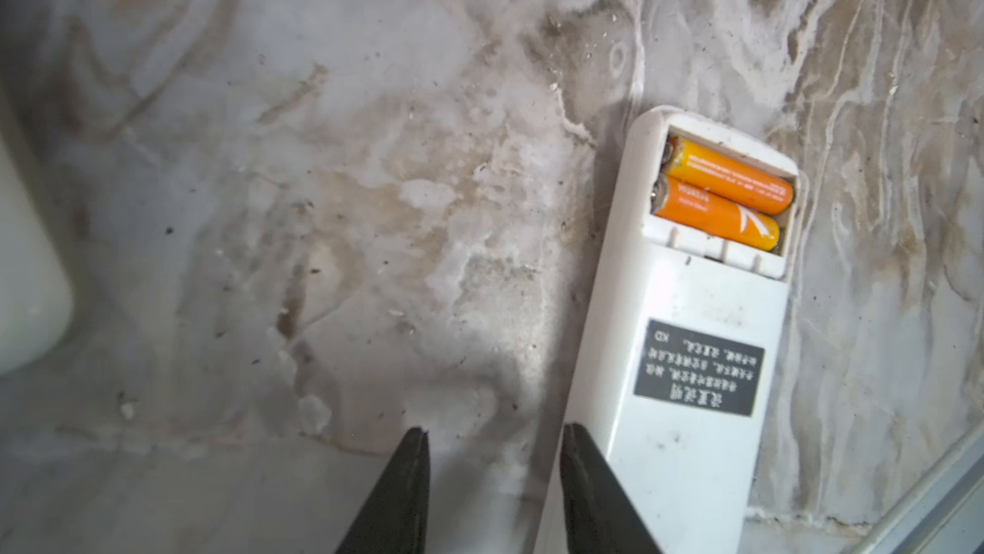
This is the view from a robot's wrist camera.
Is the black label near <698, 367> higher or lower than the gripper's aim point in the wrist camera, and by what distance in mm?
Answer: Up 10 mm.
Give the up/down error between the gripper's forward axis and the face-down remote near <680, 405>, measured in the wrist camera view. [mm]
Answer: Up 3 mm.
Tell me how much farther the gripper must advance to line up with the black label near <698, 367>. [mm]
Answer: Around 15 mm.
